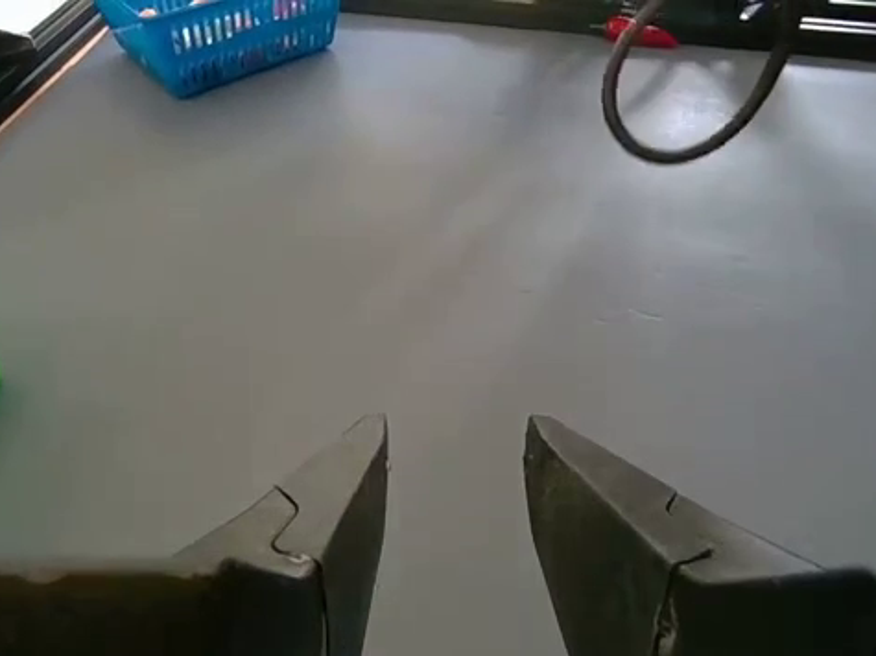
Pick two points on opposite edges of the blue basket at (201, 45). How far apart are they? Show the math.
Actual span: about 13.3 cm
Edges: (124, 48), (321, 48)
Apparent span = 321 - 124 = 197 px
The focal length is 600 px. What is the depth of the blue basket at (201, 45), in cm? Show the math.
Distance = focal length * actual span / apparent span = 600 * 13.3 / 197 = 40.5 cm
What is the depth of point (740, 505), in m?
0.218
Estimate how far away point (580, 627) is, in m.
0.081
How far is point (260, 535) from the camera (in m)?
0.062
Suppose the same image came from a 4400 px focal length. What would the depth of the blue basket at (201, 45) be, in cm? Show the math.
Distance = focal length * actual span / apparent span = 4400 * 13.3 / 197 = 297.1 cm
